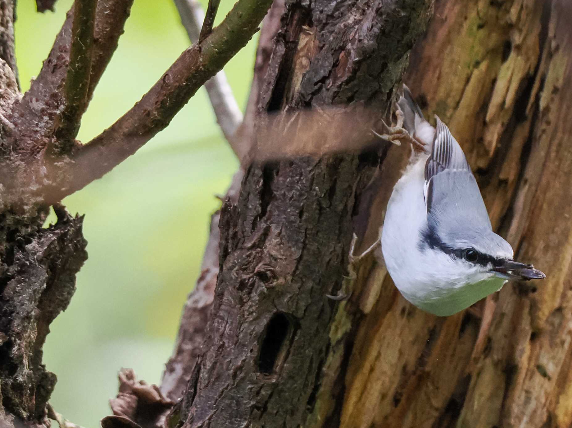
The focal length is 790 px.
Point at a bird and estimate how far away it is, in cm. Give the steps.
Position in the image: (442, 222)
Endpoints: (403, 85), (465, 308)
Apparent size = √((465 − 403)² + (308 − 85)²) = 231 px
Actual size ≈ 8.7 cm
Depth = focal length × actual size ÷ apparent size = 790 × 8.7 ÷ 231 = 29.8 cm
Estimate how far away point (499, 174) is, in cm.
32.5
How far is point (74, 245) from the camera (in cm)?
27.1
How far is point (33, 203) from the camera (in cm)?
25.7
